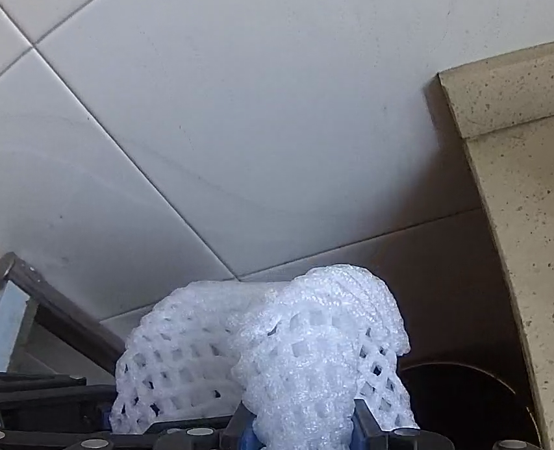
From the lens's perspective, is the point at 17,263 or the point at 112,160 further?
the point at 17,263

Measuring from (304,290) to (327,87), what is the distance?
0.573ft

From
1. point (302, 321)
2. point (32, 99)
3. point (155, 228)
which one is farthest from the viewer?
point (155, 228)

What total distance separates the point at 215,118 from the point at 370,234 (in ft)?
0.468

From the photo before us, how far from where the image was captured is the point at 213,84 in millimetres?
278

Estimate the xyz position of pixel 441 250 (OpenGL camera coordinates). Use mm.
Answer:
(126, -17, -359)

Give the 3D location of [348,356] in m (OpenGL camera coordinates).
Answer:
(0.018, -0.034, -0.121)

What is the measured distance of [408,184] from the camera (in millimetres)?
320

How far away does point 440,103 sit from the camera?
274 mm

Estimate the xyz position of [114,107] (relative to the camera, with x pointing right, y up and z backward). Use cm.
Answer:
(-10.2, 7.6, -28.9)

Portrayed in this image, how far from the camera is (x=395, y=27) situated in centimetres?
24.4

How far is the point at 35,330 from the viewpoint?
0.440 metres

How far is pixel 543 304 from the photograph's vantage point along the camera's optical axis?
18.0 cm

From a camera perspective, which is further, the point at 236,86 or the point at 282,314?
the point at 236,86

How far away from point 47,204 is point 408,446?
34.0cm

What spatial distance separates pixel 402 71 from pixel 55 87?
210 millimetres

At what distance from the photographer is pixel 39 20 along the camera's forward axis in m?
0.243

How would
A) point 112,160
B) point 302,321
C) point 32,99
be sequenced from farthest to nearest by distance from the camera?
point 112,160 → point 32,99 → point 302,321

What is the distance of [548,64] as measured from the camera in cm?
22.9

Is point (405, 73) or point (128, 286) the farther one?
point (128, 286)

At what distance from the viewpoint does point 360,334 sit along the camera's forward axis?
0.127 metres

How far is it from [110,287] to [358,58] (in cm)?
29.3

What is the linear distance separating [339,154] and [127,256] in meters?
0.195
